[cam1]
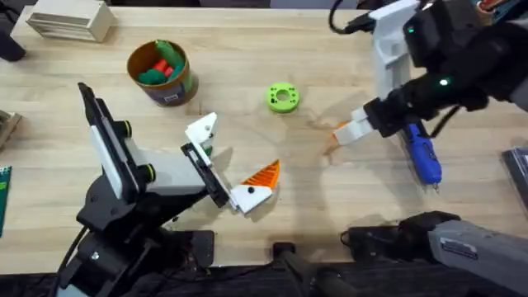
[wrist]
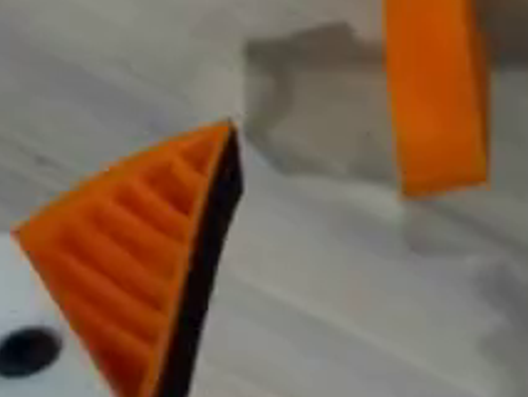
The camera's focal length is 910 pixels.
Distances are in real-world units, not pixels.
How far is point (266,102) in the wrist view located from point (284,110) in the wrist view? roughly 0.6 cm
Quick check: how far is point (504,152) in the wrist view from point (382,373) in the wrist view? roughly 9.6 cm
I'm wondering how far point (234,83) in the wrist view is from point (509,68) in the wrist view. roughly 8.7 cm
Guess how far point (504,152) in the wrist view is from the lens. roughly 28.3 cm
